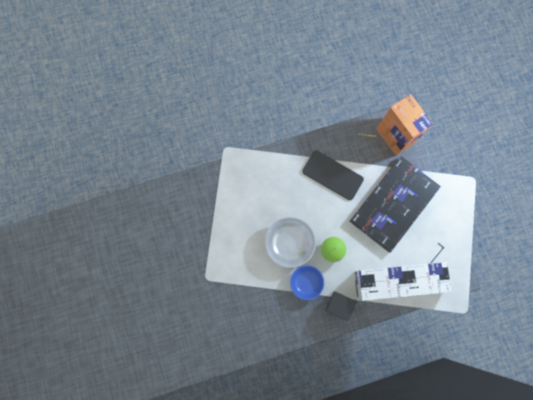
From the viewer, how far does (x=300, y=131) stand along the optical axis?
212.5 cm

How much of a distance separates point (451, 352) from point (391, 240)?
0.796 meters

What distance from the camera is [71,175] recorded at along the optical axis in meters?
2.088

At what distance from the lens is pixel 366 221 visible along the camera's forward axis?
1.425 metres

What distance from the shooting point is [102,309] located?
55.37 inches

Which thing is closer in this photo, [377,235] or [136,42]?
[377,235]

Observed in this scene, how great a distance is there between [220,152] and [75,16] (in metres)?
0.805

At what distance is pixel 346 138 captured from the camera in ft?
4.890

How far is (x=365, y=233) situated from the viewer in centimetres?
143.8

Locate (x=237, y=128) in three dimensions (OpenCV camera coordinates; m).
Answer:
(-0.110, -0.273, 2.125)

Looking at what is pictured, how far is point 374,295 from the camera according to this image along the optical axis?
134.6 cm

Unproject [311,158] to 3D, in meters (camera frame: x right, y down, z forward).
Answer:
(0.118, -0.109, 1.469)

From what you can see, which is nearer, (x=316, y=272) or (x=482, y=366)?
(x=316, y=272)

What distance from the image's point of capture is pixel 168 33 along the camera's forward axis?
2.192 metres

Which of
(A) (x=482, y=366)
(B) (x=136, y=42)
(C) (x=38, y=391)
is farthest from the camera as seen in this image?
(B) (x=136, y=42)

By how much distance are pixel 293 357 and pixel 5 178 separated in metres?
1.258

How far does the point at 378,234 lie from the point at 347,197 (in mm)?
126
